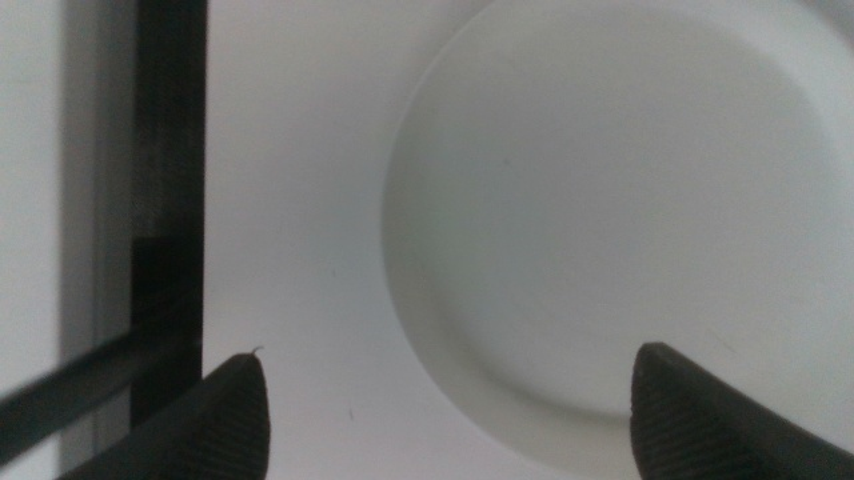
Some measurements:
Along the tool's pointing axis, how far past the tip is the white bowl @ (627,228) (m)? 0.11
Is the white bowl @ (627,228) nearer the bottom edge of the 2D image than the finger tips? no
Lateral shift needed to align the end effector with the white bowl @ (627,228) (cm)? right: 7
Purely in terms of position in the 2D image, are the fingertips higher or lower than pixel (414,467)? higher
